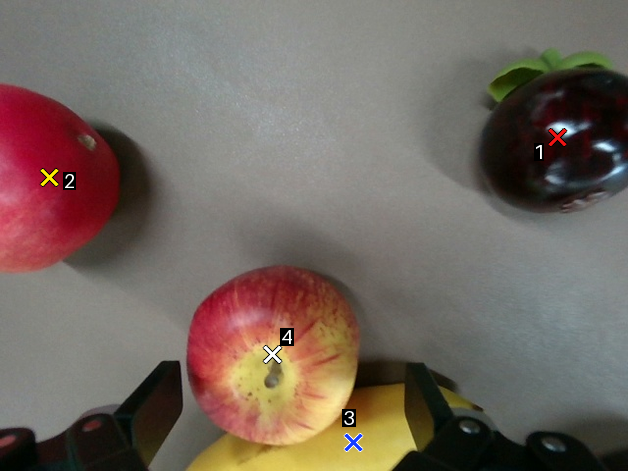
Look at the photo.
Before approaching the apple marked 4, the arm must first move 0.006m left and 0.021m up.
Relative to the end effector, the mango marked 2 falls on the left.
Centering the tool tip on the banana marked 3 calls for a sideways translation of 0.027m right.
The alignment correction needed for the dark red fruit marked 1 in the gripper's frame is 0.099m right and 0.102m up.
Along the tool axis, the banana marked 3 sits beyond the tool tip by 0.005m.
